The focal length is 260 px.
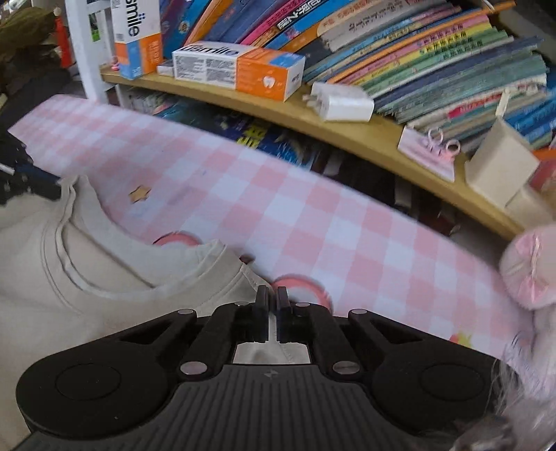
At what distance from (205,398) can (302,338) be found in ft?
0.171

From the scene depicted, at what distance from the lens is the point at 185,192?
211 mm

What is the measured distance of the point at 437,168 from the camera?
20.5 centimetres

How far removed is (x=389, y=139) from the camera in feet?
0.731

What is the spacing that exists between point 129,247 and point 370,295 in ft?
0.596

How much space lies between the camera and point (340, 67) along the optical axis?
0.754 ft

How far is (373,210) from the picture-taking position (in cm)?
21.8

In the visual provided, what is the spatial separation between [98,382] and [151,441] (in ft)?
0.073

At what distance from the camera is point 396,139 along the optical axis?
22.5cm

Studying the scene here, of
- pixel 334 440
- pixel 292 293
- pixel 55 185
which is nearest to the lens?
pixel 334 440

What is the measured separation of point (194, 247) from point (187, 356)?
0.124 meters

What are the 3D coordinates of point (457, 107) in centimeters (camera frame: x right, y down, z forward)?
(19.0, -12.6, 18.8)

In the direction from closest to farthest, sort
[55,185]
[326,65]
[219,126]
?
[55,185]
[326,65]
[219,126]

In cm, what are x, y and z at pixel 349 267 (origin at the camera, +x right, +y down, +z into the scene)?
(6.0, 2.6, 18.5)

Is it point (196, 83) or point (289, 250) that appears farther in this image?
point (196, 83)

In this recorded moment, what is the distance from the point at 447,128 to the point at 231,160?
22.7cm

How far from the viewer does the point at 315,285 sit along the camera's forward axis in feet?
0.573

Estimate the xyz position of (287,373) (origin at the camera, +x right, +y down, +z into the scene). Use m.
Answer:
(0.005, 0.034, 0.056)

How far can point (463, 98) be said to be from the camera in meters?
0.179

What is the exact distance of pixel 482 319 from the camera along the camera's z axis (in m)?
0.163

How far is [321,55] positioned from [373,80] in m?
0.063

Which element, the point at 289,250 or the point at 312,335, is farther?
the point at 289,250

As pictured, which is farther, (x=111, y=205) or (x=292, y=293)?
(x=111, y=205)
